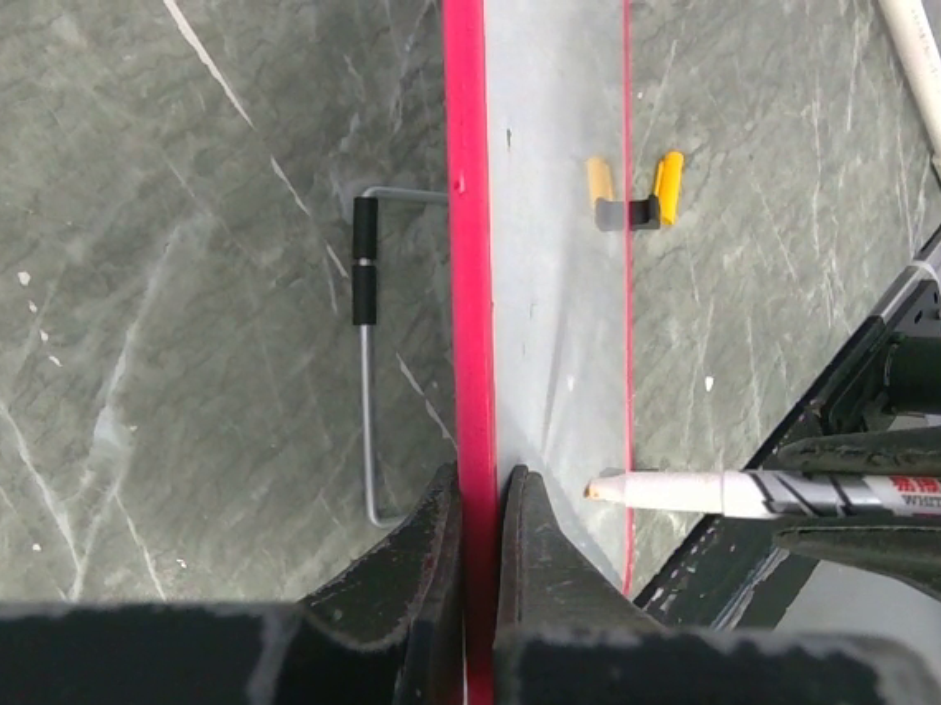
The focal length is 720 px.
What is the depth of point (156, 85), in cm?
26.2
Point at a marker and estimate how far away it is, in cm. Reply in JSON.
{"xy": [738, 494], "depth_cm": 14.5}
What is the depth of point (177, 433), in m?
0.277
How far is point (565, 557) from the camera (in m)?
0.095
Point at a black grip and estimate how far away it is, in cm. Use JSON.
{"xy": [364, 207], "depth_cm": 31.2}
